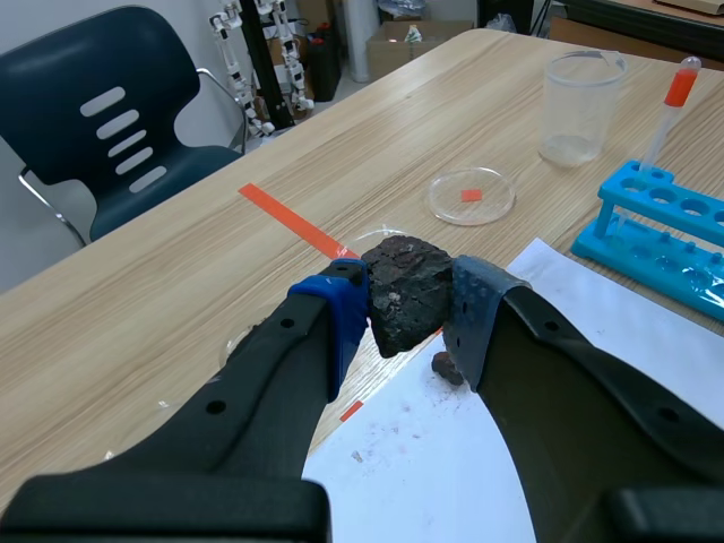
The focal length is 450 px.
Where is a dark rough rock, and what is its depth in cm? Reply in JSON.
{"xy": [408, 270], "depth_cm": 14.6}
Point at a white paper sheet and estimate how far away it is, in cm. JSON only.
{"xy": [419, 468], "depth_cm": 29.0}
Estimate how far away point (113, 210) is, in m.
1.068
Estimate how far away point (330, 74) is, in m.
2.161
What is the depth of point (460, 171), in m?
0.501
